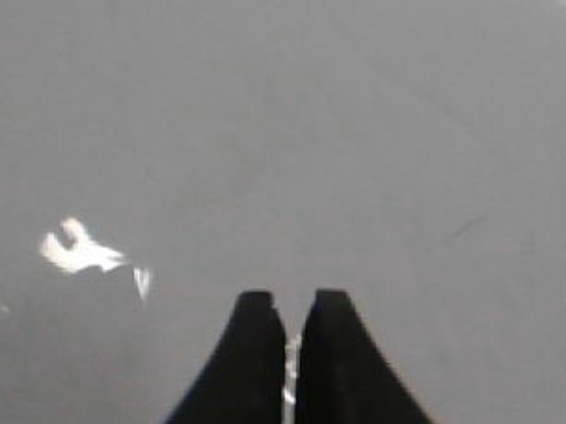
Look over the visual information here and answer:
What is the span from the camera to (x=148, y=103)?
0.20m

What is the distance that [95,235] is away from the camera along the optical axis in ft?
0.64

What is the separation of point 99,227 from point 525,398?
4.24 inches

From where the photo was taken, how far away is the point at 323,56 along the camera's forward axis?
0.21m

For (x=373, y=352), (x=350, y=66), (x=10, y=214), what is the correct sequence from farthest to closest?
1. (x=350, y=66)
2. (x=10, y=214)
3. (x=373, y=352)

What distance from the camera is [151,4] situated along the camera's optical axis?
0.651 feet

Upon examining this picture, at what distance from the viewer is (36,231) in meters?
0.19

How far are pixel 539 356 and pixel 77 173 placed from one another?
4.59 inches

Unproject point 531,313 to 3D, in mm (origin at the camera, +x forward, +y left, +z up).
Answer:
(225, -60, -24)

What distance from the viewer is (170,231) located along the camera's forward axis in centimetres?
20.0

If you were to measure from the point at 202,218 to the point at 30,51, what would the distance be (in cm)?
5.1

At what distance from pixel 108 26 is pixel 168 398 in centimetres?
8.0

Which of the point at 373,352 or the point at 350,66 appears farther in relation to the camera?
the point at 350,66

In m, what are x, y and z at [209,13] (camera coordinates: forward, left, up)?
(0.202, 0.017, 0.044)

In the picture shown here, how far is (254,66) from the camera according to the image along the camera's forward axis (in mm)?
205

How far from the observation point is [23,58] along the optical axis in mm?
191

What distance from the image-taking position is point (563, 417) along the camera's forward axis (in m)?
0.23

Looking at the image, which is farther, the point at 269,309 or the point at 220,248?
the point at 220,248

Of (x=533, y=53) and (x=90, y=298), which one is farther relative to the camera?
(x=533, y=53)

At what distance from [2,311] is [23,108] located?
0.135 ft

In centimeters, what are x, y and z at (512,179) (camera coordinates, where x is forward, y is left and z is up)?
(22.4, -5.6, 0.8)

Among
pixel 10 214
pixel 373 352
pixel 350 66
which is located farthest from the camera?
pixel 350 66

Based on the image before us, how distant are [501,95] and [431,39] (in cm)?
2.3
